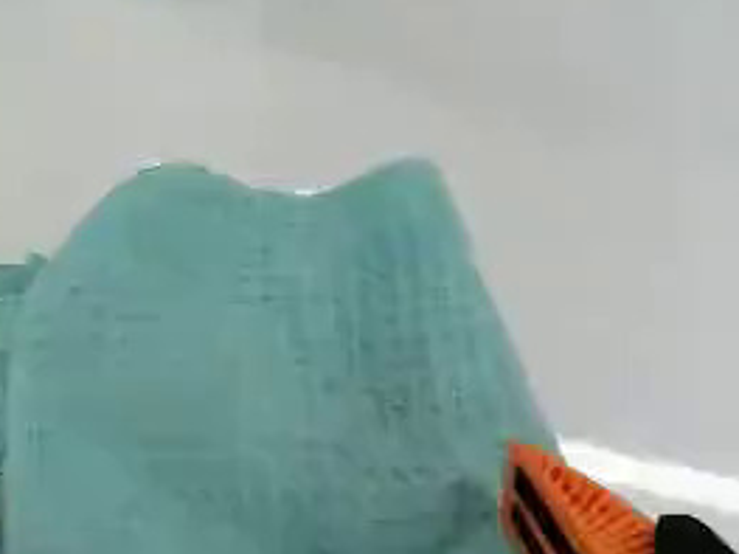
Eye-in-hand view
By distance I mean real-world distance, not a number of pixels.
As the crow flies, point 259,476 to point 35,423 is 6.2 cm.
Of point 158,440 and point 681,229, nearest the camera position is point 158,440.
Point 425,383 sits 20.0 cm from the camera.
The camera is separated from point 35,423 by 16.4 cm.
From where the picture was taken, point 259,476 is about 17.5 cm away.
